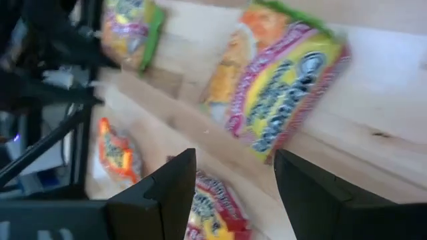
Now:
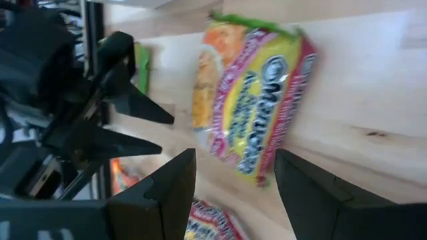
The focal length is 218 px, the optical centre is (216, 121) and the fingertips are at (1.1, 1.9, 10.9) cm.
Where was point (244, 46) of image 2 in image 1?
[284, 35]
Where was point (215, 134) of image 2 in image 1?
[233, 111]
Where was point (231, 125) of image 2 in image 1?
[254, 106]
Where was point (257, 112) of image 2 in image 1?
[286, 98]
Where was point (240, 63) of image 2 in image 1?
[277, 50]
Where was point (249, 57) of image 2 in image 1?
[288, 47]
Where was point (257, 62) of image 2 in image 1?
[296, 53]
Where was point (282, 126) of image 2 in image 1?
[302, 114]
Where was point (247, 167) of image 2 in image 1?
[263, 145]
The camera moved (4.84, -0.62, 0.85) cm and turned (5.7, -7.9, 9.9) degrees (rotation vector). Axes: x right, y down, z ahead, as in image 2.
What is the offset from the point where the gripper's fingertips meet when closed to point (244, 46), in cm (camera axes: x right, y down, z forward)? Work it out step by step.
In image 1: (284, 35)
Lens distortion: small
Corrected for the turn = (284, 35) rotated by (-5.7, 7.9, -9.9) degrees = (301, 43)
Parallax in x = 301 - 244 = 57 px
Pixels from centre = 301 - 216 = 85 px
Depth = (focal length * move right - pixels from centre * move ahead) / parallax = (218 * 4.84 - 85 * 0.85) / 57 = (1055.12 - 72.25) / 57 = 982.87 / 57 = 17.2 cm
Right of the camera = (x - centre x) * depth / focal length = (244 - 216) * 17.2 / 218 = 2.2 cm
Down from the camera = (y - centre y) * depth / focal length = (46 - 121) * 17.2 / 218 = -5.9 cm
From the fingertips = (right, down, depth) - fingertips = (2.2, -5.9, 17.2) - (1.1, 1.9, 10.9) = (1.1, -7.8, 6.3) cm
Would the fingertips close on that exact spot? no
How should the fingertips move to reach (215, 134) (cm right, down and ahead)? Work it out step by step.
In image 1: (233, 111)
Lens distortion: small
Corrected for the turn = (233, 111) rotated by (-5.7, 7.9, -9.9) degrees = (263, 127)
Parallax in x = 263 - 215 = 48 px
Pixels from centre = 263 - 216 = 47 px
Depth = (focal length * move right - pixels from centre * move ahead) / parallax = (218 * 4.84 - 47 * 0.85) / 48 = (1055.12 - 39.95) / 48 = 1015.17 / 48 = 21.1 cm
Right of the camera = (x - centre x) * depth / focal length = (215 - 216) * 21.1 / 218 = -0.1 cm
Down from the camera = (y - centre y) * depth / focal length = (134 - 121) * 21.1 / 218 = 1.3 cm
From the fingertips = (right, down, depth) - fingertips = (-0.1, 1.3, 21.1) - (1.1, 1.9, 10.9) = (-1.2, -0.6, 10.2) cm
Would the fingertips close on that exact spot? no
